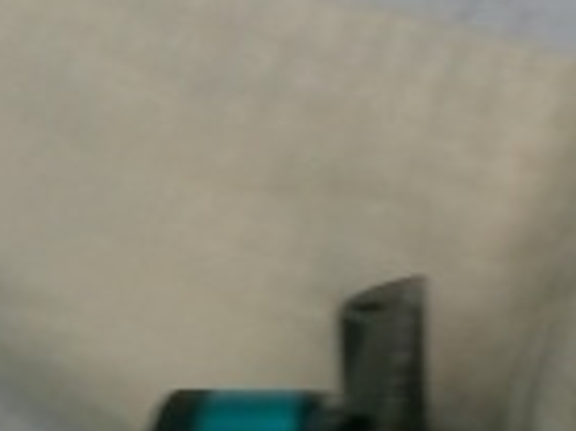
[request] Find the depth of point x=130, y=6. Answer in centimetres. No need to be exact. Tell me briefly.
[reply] Seen from the camera, point x=130, y=6 lies at a depth of 15 cm.
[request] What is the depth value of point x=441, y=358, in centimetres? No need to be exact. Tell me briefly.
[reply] Point x=441, y=358 lies at roughly 10 cm from the camera.
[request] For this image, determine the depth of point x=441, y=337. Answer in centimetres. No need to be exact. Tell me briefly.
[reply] Relative to the camera, point x=441, y=337 sits at a depth of 10 cm.
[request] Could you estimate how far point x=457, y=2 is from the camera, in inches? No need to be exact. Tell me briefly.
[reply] Point x=457, y=2 is at a depth of 6 in.
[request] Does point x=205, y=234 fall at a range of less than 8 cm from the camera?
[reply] no
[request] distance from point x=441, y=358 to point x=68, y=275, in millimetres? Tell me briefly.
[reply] From point x=441, y=358 to point x=68, y=275 it is 47 mm.
